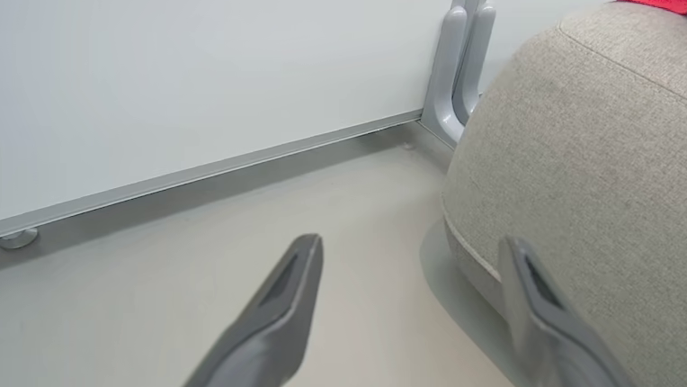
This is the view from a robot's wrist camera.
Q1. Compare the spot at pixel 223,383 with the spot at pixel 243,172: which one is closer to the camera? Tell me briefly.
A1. Pretty sure it's the spot at pixel 223,383.

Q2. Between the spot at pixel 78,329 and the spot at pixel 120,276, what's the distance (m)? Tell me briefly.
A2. 0.071 meters

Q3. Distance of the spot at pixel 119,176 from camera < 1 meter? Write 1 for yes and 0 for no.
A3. 1

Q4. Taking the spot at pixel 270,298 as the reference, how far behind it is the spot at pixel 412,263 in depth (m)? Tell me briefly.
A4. Close to 0.476 meters.

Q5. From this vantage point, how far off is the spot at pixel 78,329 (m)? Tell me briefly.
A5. The depth is 0.452 meters.

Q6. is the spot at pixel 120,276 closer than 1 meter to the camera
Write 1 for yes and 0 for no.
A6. 1

